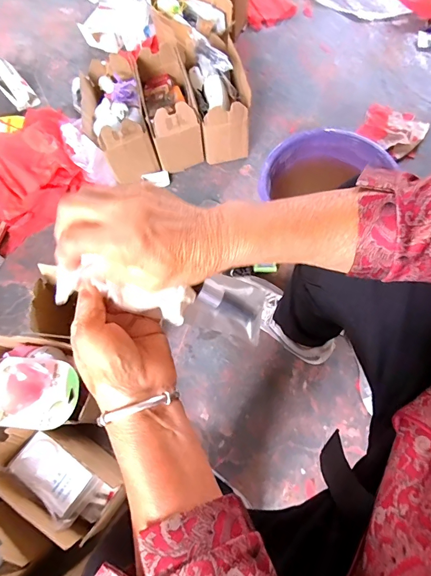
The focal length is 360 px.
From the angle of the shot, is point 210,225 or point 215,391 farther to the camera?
point 215,391

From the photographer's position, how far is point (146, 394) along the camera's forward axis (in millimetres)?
250

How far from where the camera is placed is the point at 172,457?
244mm

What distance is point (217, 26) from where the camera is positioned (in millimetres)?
868

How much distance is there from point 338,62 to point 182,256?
3.395 ft

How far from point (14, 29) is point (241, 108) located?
87.1 cm

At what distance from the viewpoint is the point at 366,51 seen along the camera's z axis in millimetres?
1012

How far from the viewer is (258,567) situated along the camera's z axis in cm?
23.5

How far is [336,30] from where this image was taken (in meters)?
1.035

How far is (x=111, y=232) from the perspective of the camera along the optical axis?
0.227m

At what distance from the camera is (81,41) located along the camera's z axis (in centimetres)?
109.9

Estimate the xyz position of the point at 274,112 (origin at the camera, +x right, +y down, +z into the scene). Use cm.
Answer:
(15.7, -47.0, 96.6)

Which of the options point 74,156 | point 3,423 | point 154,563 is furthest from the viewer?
point 74,156

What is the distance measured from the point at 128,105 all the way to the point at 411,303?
28.75 inches

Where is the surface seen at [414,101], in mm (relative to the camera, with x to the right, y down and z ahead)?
(529, -493, 956)

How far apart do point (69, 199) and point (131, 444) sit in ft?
0.549

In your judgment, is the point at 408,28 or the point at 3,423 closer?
the point at 3,423

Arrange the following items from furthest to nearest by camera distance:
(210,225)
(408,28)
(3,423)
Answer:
(408,28), (3,423), (210,225)

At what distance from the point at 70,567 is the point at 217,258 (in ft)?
1.774

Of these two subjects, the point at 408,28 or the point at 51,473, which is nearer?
the point at 51,473

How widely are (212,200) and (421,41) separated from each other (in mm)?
770

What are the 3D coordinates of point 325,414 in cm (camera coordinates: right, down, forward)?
(21.1, 24.2, 69.1)

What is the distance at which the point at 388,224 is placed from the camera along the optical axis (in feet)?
0.866
